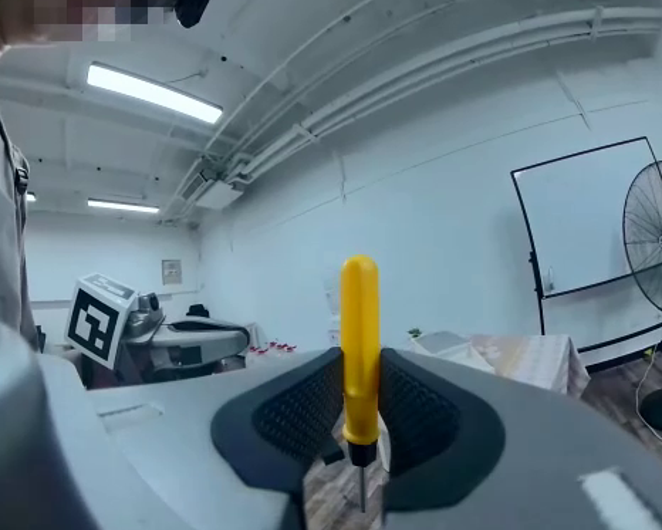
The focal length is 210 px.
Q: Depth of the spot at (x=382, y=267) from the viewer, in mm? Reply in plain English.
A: The distance between the lens and the spot at (x=382, y=267) is 1979 millimetres.
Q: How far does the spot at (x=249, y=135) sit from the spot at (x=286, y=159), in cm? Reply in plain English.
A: The direct distance between the spot at (x=286, y=159) and the spot at (x=249, y=135) works out to 61.2 centimetres.
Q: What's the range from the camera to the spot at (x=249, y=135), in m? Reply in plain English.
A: From the lens, the spot at (x=249, y=135) is about 2.350 metres away.
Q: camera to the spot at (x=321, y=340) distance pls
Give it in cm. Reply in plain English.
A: The spot at (x=321, y=340) appears at a camera distance of 252.6 centimetres.
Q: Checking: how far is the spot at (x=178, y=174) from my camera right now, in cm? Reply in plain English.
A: In this image, the depth of the spot at (x=178, y=174) is roughly 309.4 centimetres.
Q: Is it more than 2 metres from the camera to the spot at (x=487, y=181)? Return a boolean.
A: false
